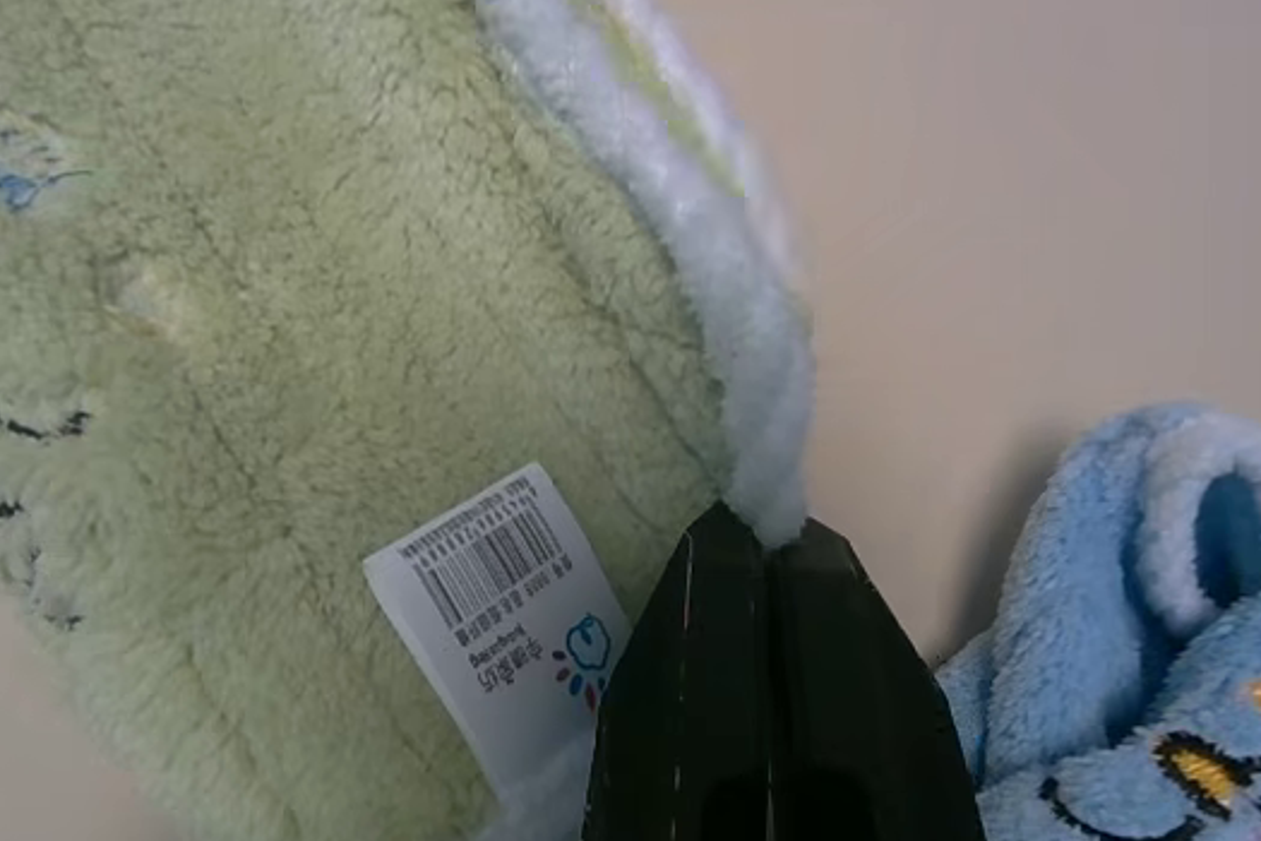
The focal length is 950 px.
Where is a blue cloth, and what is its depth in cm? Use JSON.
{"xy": [1173, 707], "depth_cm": 12.2}
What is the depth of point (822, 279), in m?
0.150
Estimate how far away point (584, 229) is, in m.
0.134
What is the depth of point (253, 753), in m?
0.112
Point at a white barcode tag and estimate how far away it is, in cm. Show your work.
Position in the image: (498, 606)
Opposite edges: (447, 513), (582, 732)
Apparent size = √((582 − 447)² + (732 − 513)²) = 257 px
Actual size ≈ 3.4 cm
Depth = focal length × actual size / apparent size = 950 × 3.4 / 257 = 12.6 cm
